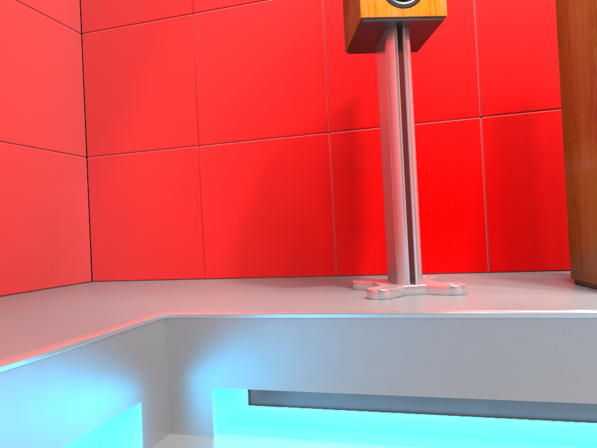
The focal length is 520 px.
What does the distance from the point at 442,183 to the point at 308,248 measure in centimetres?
50

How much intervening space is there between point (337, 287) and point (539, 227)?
683 millimetres

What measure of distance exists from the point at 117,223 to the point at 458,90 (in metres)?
1.36

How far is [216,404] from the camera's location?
1078 mm

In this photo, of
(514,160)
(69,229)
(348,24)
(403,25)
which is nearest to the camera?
(403,25)

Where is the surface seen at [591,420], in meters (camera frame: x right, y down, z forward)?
(0.59, 0.40, 1.04)

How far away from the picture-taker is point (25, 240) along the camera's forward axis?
1761 millimetres

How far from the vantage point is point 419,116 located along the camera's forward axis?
5.63ft

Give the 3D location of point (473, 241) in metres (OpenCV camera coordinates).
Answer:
(0.57, 0.06, 1.67)

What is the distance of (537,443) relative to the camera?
0.95m

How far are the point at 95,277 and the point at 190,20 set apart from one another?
1.07 meters

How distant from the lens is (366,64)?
5.79 feet

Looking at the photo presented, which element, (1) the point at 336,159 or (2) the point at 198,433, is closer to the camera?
(2) the point at 198,433

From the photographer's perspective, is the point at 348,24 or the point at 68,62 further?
the point at 68,62

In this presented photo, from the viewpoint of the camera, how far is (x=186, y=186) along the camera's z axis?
1.96 meters

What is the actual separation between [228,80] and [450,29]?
791 mm

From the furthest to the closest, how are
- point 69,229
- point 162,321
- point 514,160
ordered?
1. point 69,229
2. point 514,160
3. point 162,321

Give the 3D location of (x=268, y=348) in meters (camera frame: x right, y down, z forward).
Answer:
(-0.06, 0.25, 1.03)

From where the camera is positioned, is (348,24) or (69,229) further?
(69,229)

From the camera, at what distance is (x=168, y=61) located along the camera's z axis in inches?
77.8

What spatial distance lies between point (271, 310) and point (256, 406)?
0.30m

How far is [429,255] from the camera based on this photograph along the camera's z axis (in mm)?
1706

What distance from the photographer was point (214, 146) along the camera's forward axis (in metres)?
1.92
